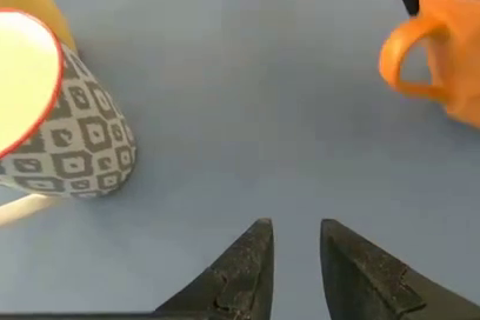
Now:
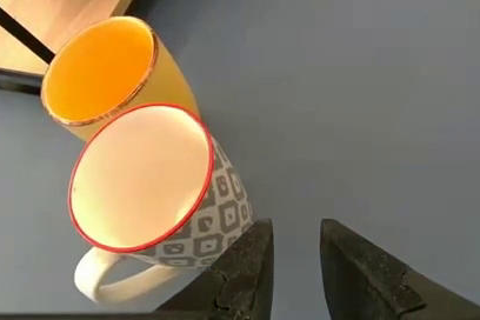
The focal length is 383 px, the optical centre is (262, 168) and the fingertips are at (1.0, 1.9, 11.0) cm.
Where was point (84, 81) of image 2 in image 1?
out of view
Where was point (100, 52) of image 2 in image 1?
out of view
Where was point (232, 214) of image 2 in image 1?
[99, 132]
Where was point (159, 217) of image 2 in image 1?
[3, 130]
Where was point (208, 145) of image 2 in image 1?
[57, 51]
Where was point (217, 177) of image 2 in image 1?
[70, 87]
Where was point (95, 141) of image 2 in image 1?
out of view
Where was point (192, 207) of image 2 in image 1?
[40, 117]
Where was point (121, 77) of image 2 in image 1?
out of view
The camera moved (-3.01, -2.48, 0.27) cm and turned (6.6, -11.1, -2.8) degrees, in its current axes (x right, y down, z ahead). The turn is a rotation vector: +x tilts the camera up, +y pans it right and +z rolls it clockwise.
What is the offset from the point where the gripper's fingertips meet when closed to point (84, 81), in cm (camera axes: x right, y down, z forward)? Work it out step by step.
In image 1: out of view, so can't triangulate
Estimated depth ~ 28.0 cm
Right of the camera ~ -13.2 cm
Down from the camera ~ -6.4 cm
Offset = (right, down, depth) - fingertips = (-13.2, -6.4, 28.0) - (1.0, 1.9, 11.0) = (-14.2, -8.3, 17.0) cm
Between the fingers? no
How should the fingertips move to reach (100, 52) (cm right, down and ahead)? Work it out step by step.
In image 1: out of view, so can't triangulate
Estimated depth ~ 27.9 cm
Right of the camera ~ -11.9 cm
Down from the camera ~ -8.6 cm
Offset = (right, down, depth) - fingertips = (-11.9, -8.6, 27.9) - (1.0, 1.9, 11.0) = (-12.9, -10.5, 16.9) cm
Between the fingers? no
